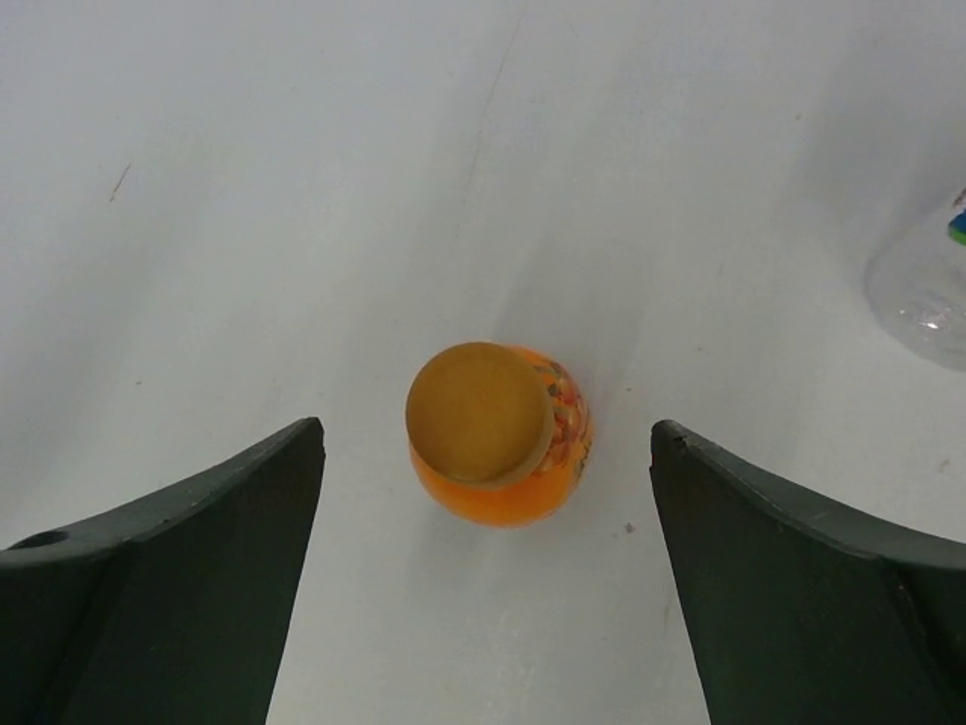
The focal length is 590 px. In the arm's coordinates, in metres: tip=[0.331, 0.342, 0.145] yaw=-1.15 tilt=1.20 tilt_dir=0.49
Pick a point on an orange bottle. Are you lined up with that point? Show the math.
Orange bottle: pixel (498, 416)
Spot straight below the gripper: (488, 436)
Offset right in the picture ≈ 0.003 m
Offset up in the picture ≈ 0.005 m
Picture right, in the arm's axes = (cos(yaw), sin(yaw)) = (cos(-1.15), sin(-1.15)) = (0.408, -0.913)
Picture up, in the arm's axes = (-sin(yaw), cos(yaw)) = (0.913, 0.408)
Move = offset right × picture right + offset up × picture up = 0.003 × (0.408, -0.913) + 0.005 × (0.913, 0.408) = (0.006, -0.001) m
Goal = tip + move = (0.331, 0.342) + (0.006, -0.001) = (0.337, 0.341) m
Length of the move = √(0.006² + (-0.001)²) = 0.006 m
Lined up (within 0.02 m)? 0.006 < 0.02, so yes
